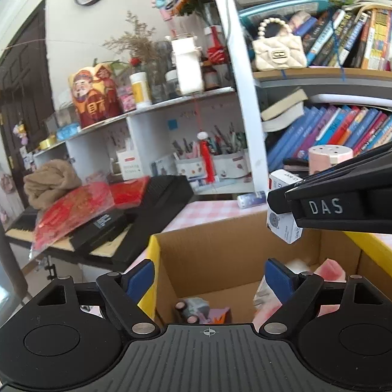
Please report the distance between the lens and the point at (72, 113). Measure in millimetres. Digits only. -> 936
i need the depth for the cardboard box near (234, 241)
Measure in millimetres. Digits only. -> 291
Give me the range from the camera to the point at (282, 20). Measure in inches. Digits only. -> 15.4
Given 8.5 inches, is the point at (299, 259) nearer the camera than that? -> No.
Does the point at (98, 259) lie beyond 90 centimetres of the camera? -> No.
